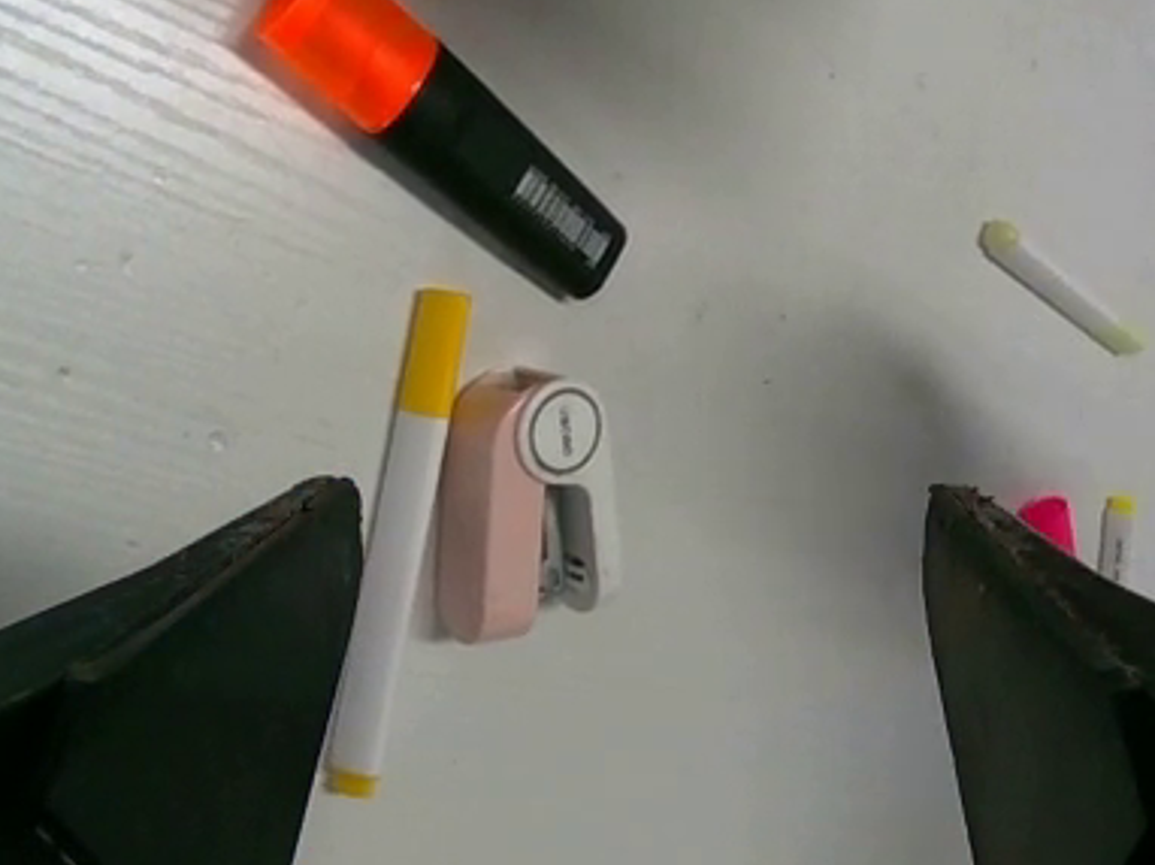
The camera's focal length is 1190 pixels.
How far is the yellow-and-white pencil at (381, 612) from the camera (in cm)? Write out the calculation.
Real size ≈ 12.3 cm
Edge pixels: (345, 792), (446, 291)
Apparent size = √((446 - 345)² + (792 - 291)²) = 511 px
Distance from the camera = focal length × real size / apparent size = 1190 × 12.3 / 511 = 28.6 cm
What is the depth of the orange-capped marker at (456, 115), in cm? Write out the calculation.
Real size ≈ 2.4 cm
Edge pixels: (412, 164), (484, 86)
Apparent size = √((484 - 412)² + (164 - 86)²) = 106 px
Distance from the camera = focal length × real size / apparent size = 1190 × 2.4 / 106 = 26.9 cm
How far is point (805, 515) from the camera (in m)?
0.391
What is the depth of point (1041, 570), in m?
0.110
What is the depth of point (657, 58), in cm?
32.5
